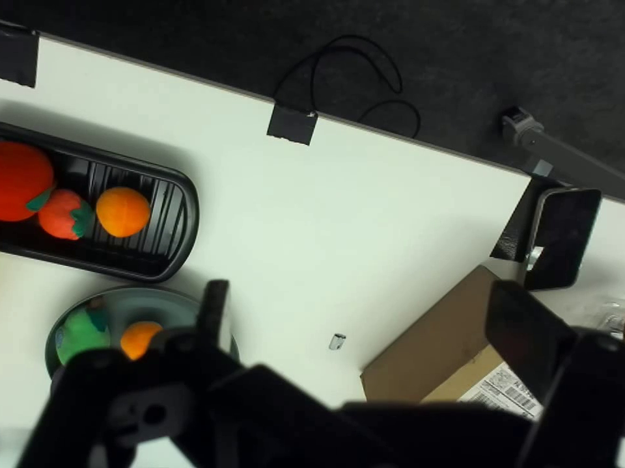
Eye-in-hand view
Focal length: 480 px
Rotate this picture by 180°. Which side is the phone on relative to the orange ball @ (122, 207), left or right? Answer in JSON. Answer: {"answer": "left"}
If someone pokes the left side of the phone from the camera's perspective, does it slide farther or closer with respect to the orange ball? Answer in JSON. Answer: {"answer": "farther"}
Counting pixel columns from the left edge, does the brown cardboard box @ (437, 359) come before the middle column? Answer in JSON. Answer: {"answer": "no"}
